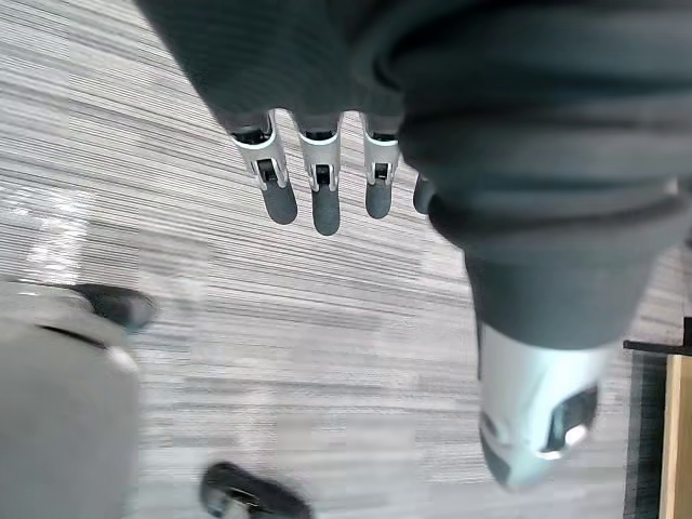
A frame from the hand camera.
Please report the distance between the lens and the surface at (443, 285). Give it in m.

0.640 metres

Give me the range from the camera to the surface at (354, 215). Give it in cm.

57.8 centimetres

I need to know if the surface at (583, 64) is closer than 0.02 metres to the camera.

nope

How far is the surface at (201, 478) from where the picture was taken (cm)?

46.1 centimetres

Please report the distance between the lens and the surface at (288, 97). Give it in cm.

8.0 centimetres

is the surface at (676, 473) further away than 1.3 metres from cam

nope

